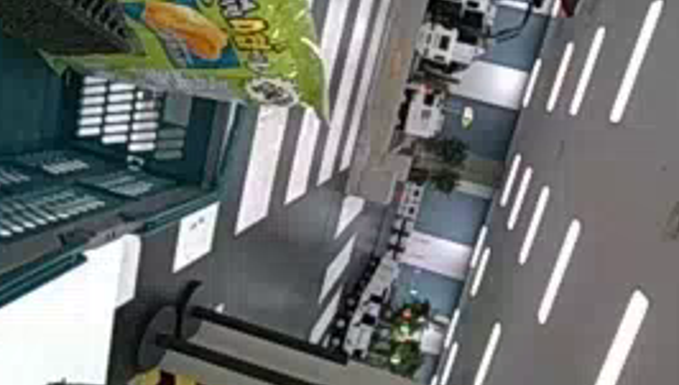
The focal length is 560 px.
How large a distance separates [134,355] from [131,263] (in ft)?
1.70

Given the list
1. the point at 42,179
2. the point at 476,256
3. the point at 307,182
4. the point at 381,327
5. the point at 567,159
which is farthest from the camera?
the point at 476,256

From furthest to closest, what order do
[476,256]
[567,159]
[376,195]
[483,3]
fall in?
1. [476,256]
2. [483,3]
3. [567,159]
4. [376,195]

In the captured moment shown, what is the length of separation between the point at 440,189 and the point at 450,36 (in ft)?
20.68

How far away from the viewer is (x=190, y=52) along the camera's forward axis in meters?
0.35

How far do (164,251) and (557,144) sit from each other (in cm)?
744.4

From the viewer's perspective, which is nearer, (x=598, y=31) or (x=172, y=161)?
(x=172, y=161)

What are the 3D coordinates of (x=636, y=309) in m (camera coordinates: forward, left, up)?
(3.880, -2.115, -0.839)

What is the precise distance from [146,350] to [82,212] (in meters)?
2.38

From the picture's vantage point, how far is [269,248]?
4171mm

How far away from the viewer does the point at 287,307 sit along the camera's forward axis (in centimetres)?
547.2

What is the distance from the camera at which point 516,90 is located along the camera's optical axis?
555.05 inches

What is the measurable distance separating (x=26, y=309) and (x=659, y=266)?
414.0 cm

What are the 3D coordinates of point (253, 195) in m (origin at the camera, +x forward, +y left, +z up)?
(3.458, 0.532, -0.020)

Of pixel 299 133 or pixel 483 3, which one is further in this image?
pixel 483 3

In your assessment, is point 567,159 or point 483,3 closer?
point 567,159

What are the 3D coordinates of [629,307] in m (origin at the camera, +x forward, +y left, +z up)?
(4.029, -2.139, -0.852)

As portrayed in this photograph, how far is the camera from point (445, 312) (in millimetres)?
14825

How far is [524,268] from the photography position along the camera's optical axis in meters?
8.17

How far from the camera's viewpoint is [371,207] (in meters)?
10.38

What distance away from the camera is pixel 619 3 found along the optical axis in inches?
291.45

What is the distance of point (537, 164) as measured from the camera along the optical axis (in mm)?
9900

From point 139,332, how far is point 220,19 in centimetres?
240.2
